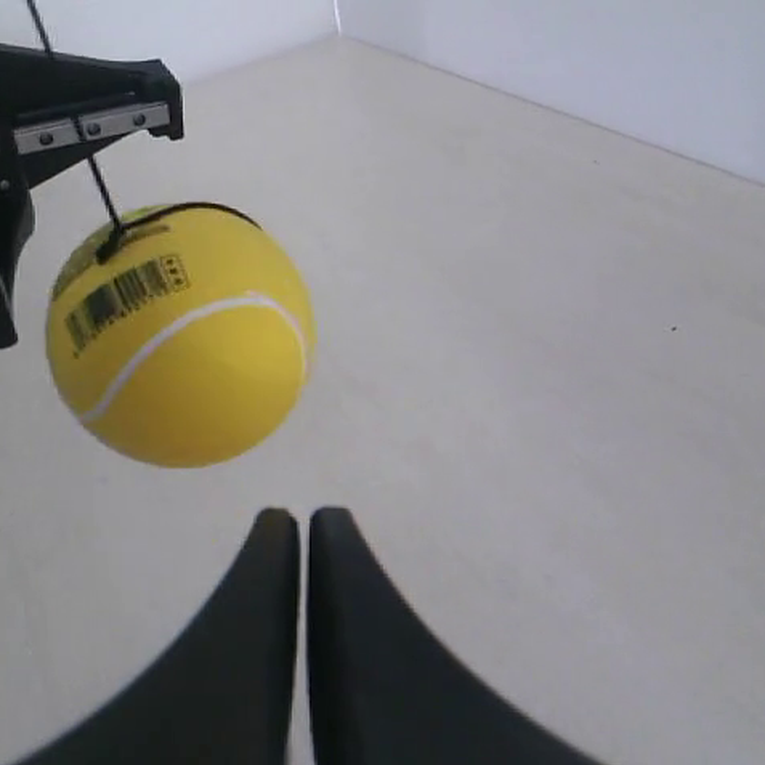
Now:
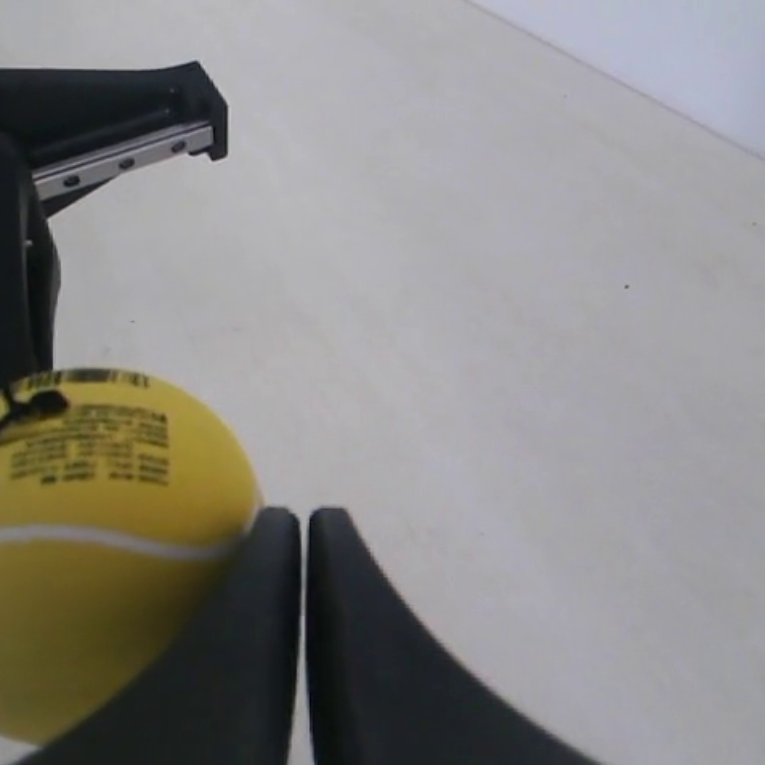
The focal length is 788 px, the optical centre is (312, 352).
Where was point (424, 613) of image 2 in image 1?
[494, 657]
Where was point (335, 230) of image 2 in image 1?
[379, 302]
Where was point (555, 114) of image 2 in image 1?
[584, 179]
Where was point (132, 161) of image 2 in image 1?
moved
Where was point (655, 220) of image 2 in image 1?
[692, 265]
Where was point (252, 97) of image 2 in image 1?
[293, 193]
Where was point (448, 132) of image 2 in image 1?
[481, 205]
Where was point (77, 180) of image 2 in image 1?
moved
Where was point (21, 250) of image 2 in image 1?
moved
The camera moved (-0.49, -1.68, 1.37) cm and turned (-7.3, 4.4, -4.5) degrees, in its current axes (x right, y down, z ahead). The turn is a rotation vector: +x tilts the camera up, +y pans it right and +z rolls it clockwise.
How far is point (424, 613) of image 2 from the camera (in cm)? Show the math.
Same point in image 1: (494, 657)
Lens distortion: small
With the camera's turn undone = (494, 657) rotated by (7.3, -4.4, 4.5) degrees = (406, 553)
Parallax in y = 553 − 613 = -60 px
Pixels from centre = 553 − 352 = 201 px
Depth = (focal length × move down − pixels from centre × move ahead) ÷ parallax = (788 × (-1.68) − 201 × 1.37) ÷ (-60) = (-1323.84 − 275.37) ÷ (-60) = -1599.21 ÷ (-60) = 26.7 cm
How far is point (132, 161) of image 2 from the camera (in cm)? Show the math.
Same point in image 1: it moved, so can't triangulate
Depth by eye ≈ 20.9 cm
